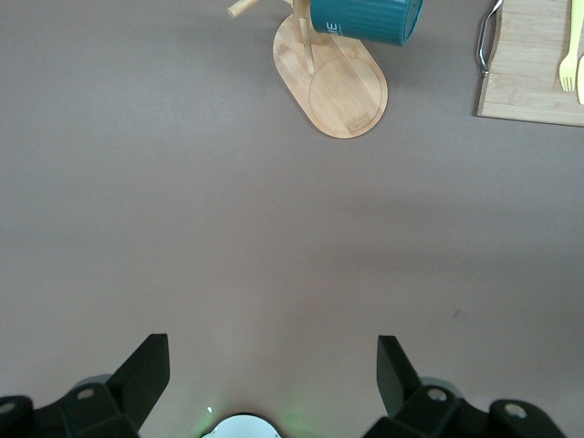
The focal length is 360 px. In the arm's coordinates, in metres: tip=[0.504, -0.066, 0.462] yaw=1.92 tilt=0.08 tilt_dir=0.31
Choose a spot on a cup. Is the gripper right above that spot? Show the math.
Cup: at (365, 18)
Spot straight below the gripper: (290, 213)
Gap right in the picture ≈ 0.080 m
Gap up in the picture ≈ 0.224 m
Picture right, in the arm's axes = (cos(yaw), sin(yaw)) = (cos(1.92), sin(1.92)) = (-0.342, 0.940)
Picture up, in the arm's axes = (-sin(yaw), cos(yaw)) = (-0.940, -0.342)
Move = gap right × picture right + gap up × picture up = 0.080 × (-0.342, 0.940) + 0.224 × (-0.940, -0.342) = (-0.238, -0.001) m
Goal = tip + move = (0.504, -0.066) + (-0.238, -0.001) = (0.266, -0.067) m
Length of the move = √((-0.238)² + (-0.001)²) = 0.238 m
Lined up (within 0.02 m)? 0.238 ≥ 0.02, so no
